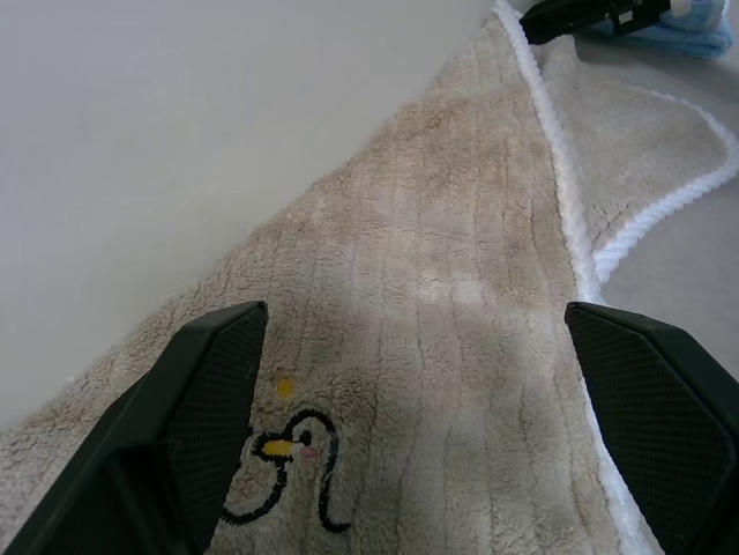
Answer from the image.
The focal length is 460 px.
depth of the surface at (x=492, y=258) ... 0.16 m
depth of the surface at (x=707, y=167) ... 0.24 m
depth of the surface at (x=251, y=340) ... 0.09 m
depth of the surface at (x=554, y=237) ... 0.17 m
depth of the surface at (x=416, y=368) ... 0.13 m
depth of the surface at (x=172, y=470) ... 0.06 m
